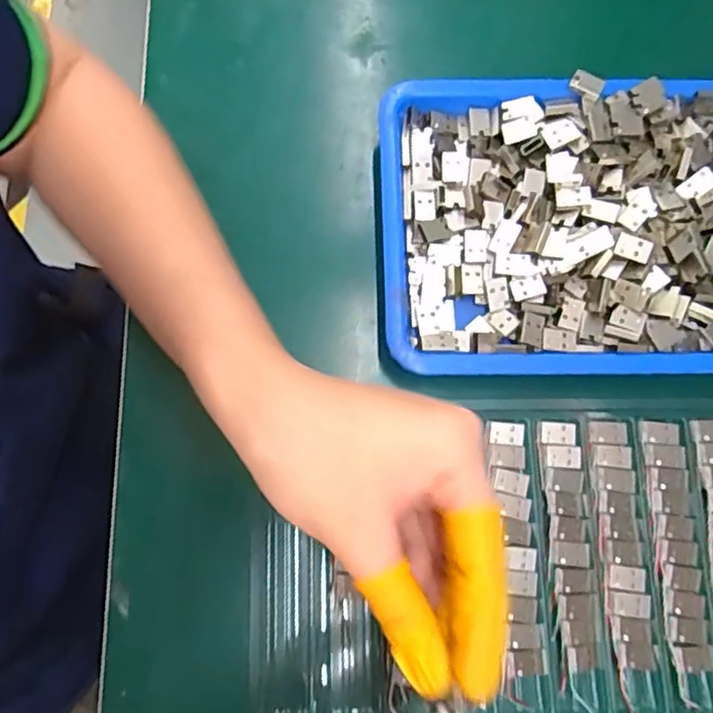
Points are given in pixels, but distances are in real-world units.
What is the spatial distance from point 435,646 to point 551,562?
14.5 cm

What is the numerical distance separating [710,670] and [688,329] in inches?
6.83

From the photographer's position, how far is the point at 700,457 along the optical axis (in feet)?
1.111

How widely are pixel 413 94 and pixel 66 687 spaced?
0.465 meters

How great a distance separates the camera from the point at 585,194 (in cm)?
34.4

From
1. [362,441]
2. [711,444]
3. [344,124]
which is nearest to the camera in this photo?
[362,441]

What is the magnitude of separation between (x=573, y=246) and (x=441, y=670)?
23.4cm

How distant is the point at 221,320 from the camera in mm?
226

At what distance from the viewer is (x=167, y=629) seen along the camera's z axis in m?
0.309

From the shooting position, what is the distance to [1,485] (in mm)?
245

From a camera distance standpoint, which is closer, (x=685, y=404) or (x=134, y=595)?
(x=134, y=595)

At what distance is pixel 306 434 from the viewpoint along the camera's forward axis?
20.1cm

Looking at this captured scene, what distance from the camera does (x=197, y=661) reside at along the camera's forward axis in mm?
307

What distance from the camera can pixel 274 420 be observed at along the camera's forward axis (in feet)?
0.672

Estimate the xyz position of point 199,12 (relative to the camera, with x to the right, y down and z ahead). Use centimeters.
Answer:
(-10.0, -21.8, 38.9)

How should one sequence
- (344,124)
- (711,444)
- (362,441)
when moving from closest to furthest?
(362,441) < (711,444) < (344,124)

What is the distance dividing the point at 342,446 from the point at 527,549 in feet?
0.547

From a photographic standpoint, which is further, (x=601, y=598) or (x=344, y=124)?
(x=344, y=124)

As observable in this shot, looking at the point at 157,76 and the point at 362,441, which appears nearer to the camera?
the point at 362,441

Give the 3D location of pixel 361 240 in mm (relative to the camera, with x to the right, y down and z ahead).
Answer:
(2, -70, 371)

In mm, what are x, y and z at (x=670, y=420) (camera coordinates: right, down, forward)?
(169, 35, 342)

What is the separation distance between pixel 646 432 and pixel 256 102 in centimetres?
29.6

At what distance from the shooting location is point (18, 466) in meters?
0.262
